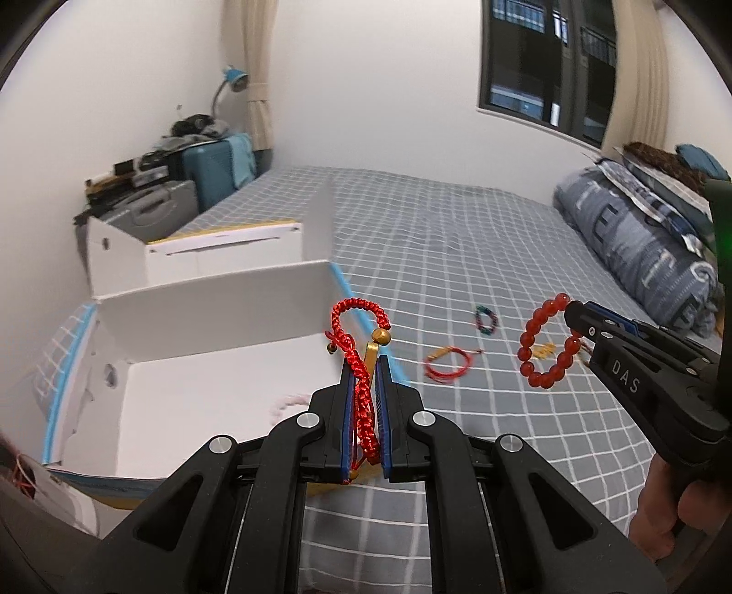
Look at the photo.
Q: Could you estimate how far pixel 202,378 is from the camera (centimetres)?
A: 31.9
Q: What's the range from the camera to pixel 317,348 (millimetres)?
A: 387
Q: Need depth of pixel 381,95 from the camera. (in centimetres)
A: 100.9
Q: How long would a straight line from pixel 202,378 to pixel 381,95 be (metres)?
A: 1.263
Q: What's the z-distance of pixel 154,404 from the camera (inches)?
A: 10.6
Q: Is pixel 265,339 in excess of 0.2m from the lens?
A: Yes.
